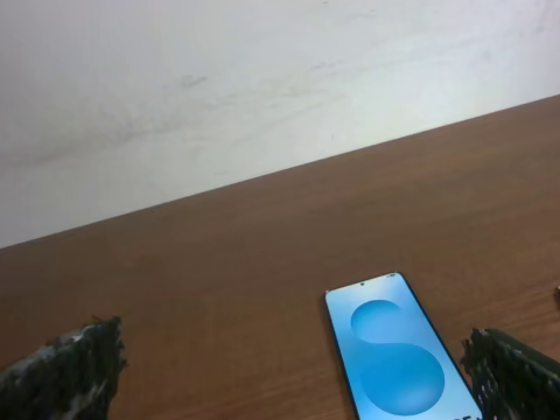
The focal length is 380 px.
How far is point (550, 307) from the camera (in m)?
0.289
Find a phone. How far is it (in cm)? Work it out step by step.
Pixel: (406, 380)
Edges: (345, 371), (442, 343)
Apparent span = sqrt((442 - 345)^2 + (371 - 343)^2) = 101 px
Physical span ≈ 7.4 cm
Depth = focal length * physical span / apparent span = 380 * 7.4 / 101 = 27.8 cm
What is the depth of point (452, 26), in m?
0.568
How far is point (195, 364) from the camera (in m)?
0.321
